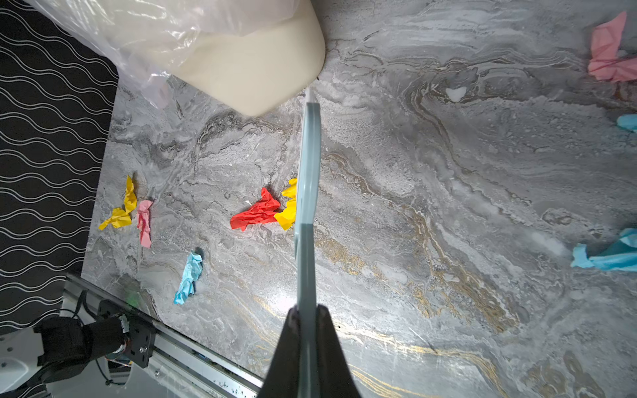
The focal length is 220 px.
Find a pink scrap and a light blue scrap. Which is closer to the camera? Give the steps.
Pink scrap: at (142, 208), depth: about 48.6 cm
Light blue scrap: at (193, 263), depth: about 40.4 cm
Depths: 40.4 < 48.6
Answer: light blue scrap
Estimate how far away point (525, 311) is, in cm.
22.2
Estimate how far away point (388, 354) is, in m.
0.268
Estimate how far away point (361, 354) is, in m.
0.280
